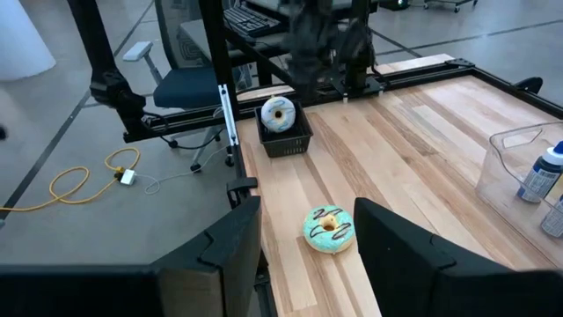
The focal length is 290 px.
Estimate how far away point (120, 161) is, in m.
2.231
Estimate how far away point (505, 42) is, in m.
3.426
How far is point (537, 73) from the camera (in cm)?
277.6
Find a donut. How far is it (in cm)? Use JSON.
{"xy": [329, 232], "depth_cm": 44.0}
